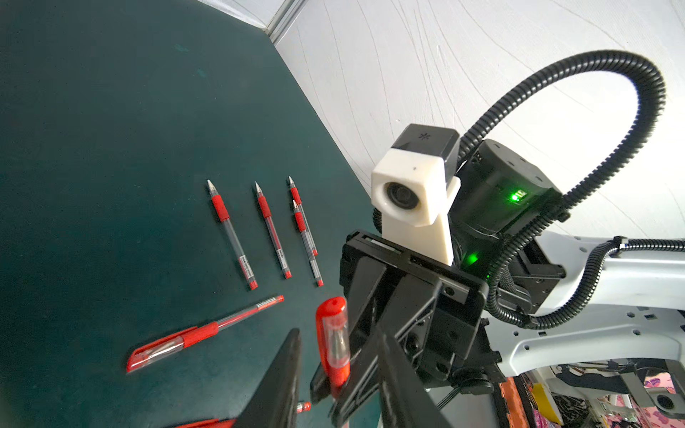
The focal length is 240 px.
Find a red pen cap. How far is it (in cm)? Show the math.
Position in the image: (331, 312)
Opposite edges: (319, 347), (348, 345)
Size in the image = √((348 − 319)² + (347 − 345)²) = 29 px
True size ≈ 1.1 cm
Distance from the camera = focal length × true size / size in the image = 240 × 1.1 / 29 = 9.1 cm
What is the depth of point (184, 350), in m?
0.204
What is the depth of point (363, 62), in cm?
60.8
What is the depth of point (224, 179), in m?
0.317
